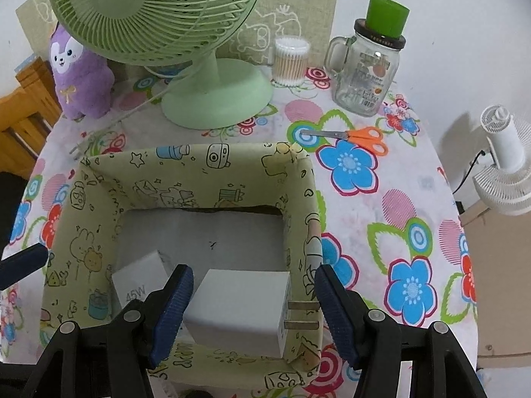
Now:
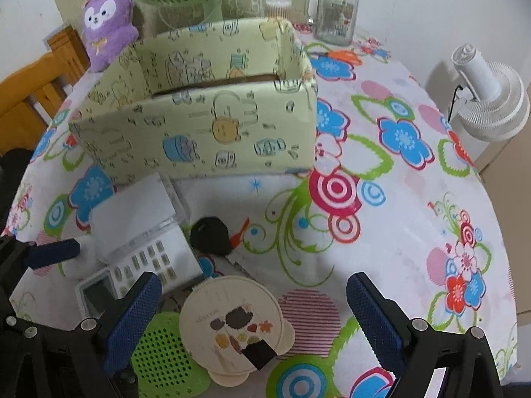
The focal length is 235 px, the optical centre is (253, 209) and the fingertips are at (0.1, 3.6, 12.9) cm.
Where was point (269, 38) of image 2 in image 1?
[274, 174]
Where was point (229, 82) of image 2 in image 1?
[219, 210]
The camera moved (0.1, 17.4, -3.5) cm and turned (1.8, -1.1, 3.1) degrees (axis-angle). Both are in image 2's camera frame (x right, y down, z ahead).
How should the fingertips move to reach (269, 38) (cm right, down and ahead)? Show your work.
In image 1: (274, 174)
Lens distortion: too large to triangulate
Depth ≈ 21.7 cm
Right of the camera ≈ 1.8 cm
Down from the camera ≈ -19.6 cm
From the fingertips = (right, down, depth) - fingertips = (1.8, -19.6, 21.7) - (0.1, 3.6, 12.9) = (1.7, -23.2, 8.8) cm
Is that point where the fingertips would close? no
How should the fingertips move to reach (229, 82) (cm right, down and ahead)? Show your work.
In image 1: (219, 210)
Lens distortion: too large to triangulate
Depth ≈ 27.4 cm
Right of the camera ≈ -3.1 cm
Down from the camera ≈ -16.6 cm
From the fingertips = (right, down, depth) - fingertips = (-3.1, -16.6, 27.4) - (0.1, 3.6, 12.9) = (-3.2, -20.2, 14.5) cm
Is that point where the fingertips would close? no
